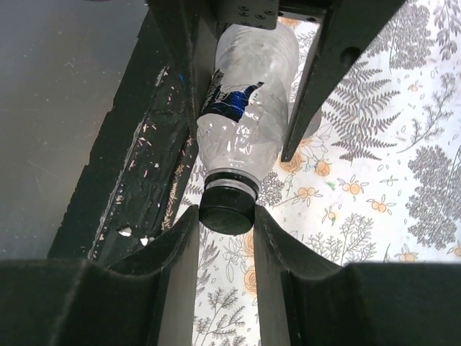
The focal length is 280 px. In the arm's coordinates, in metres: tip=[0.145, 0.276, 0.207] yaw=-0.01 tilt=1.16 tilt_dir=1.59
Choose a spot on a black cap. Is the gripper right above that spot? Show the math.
Black cap: pixel (226, 210)
Spot straight below the gripper: (228, 212)
Offset right in the image ≈ 0.000 m
Offset up in the image ≈ -0.001 m
Image right, in the arm's axes = (cos(yaw), sin(yaw)) = (cos(-0.01), sin(-0.01)) = (1.000, -0.010)
Image up, in the arm's axes = (-sin(yaw), cos(yaw)) = (0.010, 1.000)
Move = offset right × image right + offset up × image up = 0.000 × (1.000, -0.010) + (-0.001) × (0.010, 1.000) = (0.000, -0.001) m
Target = tip + move = (0.145, 0.276) + (0.000, -0.001) = (0.145, 0.275) m
Length of the move = √(0.000² + (-0.001)²) = 0.001 m
Lined up (within 0.02 m)? 0.001 < 0.02, so yes
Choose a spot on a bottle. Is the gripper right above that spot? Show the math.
Bottle: pixel (242, 122)
Spot straight below the gripper: (228, 212)
Offset right in the image ≈ 0.008 m
Offset up in the image ≈ 0.047 m
Image right, in the arm's axes = (cos(yaw), sin(yaw)) = (cos(-0.01), sin(-0.01)) = (1.000, -0.010)
Image up, in the arm's axes = (-sin(yaw), cos(yaw)) = (0.010, 1.000)
Move = offset right × image right + offset up × image up = 0.008 × (1.000, -0.010) + 0.047 × (0.010, 1.000) = (0.008, 0.047) m
Target = tip + move = (0.145, 0.276) + (0.008, 0.047) = (0.153, 0.323) m
Length of the move = √(0.008² + 0.047²) = 0.048 m
Lined up (within 0.02 m)? 0.048 ≥ 0.02, so no
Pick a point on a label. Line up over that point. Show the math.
Label: pixel (229, 104)
Spot straight below the gripper: (228, 212)
Offset right in the image ≈ 0.000 m
Offset up in the image ≈ 0.057 m
Image right, in the arm's axes = (cos(yaw), sin(yaw)) = (cos(-0.01), sin(-0.01)) = (1.000, -0.010)
Image up, in the arm's axes = (-sin(yaw), cos(yaw)) = (0.010, 1.000)
Move = offset right × image right + offset up × image up = 0.000 × (1.000, -0.010) + 0.057 × (0.010, 1.000) = (0.001, 0.057) m
Target = tip + move = (0.145, 0.276) + (0.001, 0.057) = (0.146, 0.333) m
Length of the move = √(0.001² + 0.057²) = 0.057 m
Lined up already (within 0.02 m)? 0.057 ≥ 0.02, so no
